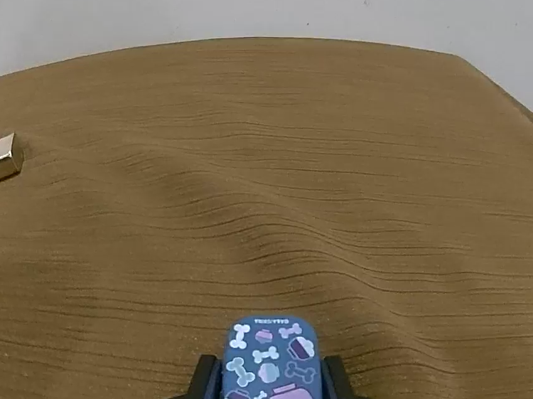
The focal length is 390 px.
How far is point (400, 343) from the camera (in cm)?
12.9
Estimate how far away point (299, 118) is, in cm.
23.4
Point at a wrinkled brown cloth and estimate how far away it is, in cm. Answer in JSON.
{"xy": [337, 207], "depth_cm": 17.7}
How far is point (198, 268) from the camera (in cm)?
15.4
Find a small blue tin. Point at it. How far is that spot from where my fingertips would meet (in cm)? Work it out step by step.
Where the fingertips would meet: at (269, 362), depth ≈ 12.9 cm
Small blue tin: at (272, 383), depth ≈ 10.1 cm
Forward = object depth - fingertip depth = 10.1 - 12.9 = -2.8 cm
Right of the fingertips ≈ 0.1 cm
Down from the fingertips ≈ -0.2 cm
Straight-line distance = √(forward² + right² + down²) = √((-2.8)² + 0.1² + (-0.2)²) = 2.8 cm
